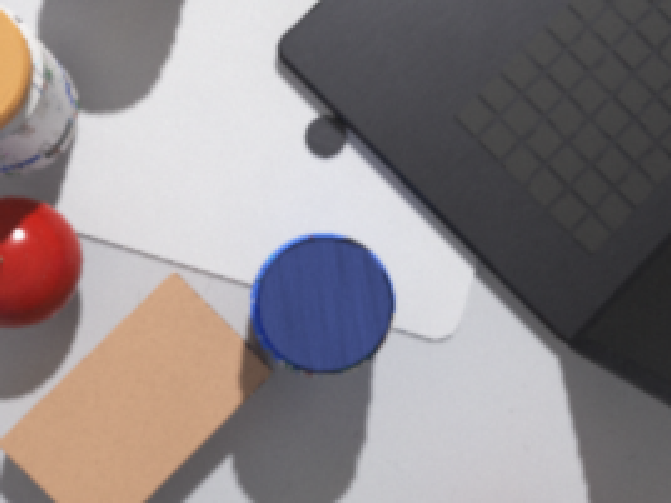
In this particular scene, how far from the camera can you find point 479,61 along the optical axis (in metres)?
0.634

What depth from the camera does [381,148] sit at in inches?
24.72

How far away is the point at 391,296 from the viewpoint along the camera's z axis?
21.34 inches

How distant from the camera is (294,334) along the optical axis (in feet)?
1.763
